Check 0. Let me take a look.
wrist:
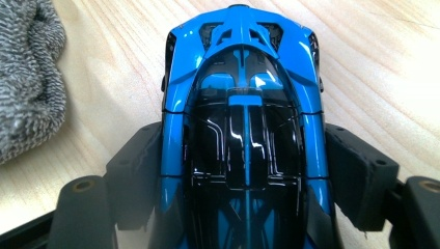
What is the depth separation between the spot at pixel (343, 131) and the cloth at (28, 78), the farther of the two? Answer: 0.9 in
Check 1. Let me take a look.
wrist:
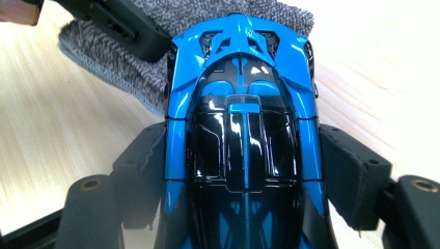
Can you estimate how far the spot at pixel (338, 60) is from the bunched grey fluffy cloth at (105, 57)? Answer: 8.5 in
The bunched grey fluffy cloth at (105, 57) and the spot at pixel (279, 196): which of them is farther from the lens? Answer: The bunched grey fluffy cloth at (105, 57)
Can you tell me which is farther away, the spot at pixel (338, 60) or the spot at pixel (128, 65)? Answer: The spot at pixel (338, 60)
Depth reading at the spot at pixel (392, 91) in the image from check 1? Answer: 8.2 in
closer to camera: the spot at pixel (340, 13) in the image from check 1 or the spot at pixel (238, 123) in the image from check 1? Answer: The spot at pixel (238, 123) in the image from check 1
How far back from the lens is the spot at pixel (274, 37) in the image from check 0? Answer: 3.6 in
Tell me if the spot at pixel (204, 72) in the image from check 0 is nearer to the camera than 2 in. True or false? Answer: False
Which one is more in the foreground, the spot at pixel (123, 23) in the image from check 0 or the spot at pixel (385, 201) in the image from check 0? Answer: The spot at pixel (385, 201) in the image from check 0
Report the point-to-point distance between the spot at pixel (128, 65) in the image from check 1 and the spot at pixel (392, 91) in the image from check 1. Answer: 9.0 in
